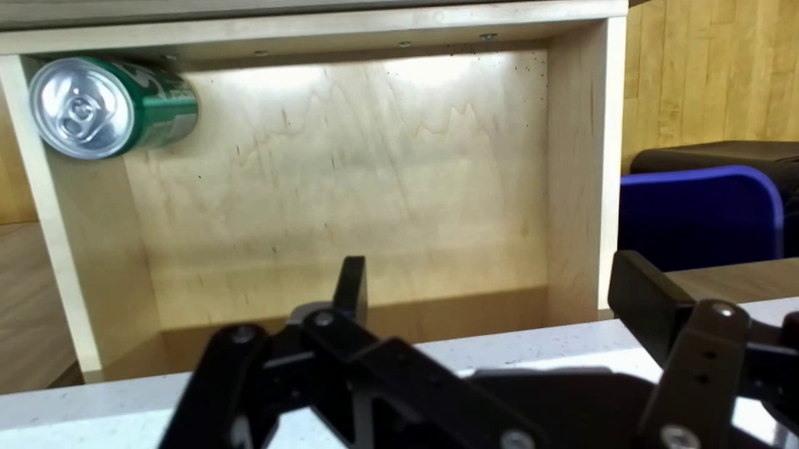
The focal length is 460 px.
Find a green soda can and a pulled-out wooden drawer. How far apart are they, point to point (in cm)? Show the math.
Green soda can: pixel (112, 108), depth ≈ 25.1 cm
Pulled-out wooden drawer: pixel (344, 156), depth ≈ 37.3 cm
Difference in the image plane ≈ 11.2 cm
Depth difference = 37.3 - 25.1 = 12.2 cm
Straight-line distance = √(difference in the image plane² + depth difference²) = √(11.2² + 12.2²) = 16.6 cm
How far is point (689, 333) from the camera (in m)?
0.097
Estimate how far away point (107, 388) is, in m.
0.267
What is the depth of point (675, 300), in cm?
12.2
